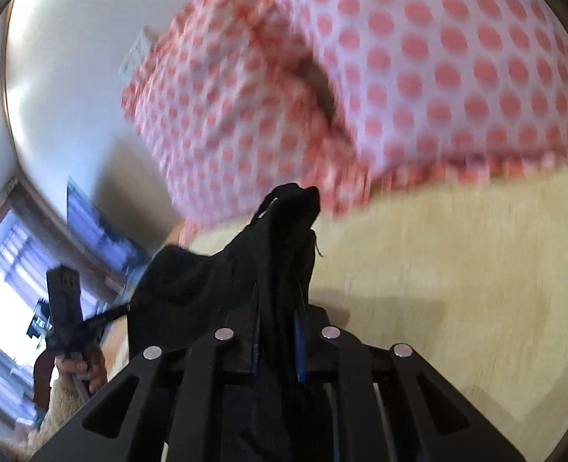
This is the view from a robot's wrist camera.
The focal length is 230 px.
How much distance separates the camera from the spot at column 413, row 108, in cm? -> That's 19.6 cm.
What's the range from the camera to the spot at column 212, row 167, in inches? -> Looks like 16.2 in.
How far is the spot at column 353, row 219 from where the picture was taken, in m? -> Roughly 0.279 m.
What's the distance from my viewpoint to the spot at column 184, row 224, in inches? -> Somewhere near 26.9 in.
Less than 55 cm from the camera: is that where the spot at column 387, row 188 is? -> yes
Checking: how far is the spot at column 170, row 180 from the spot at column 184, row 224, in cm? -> ~21.0 cm
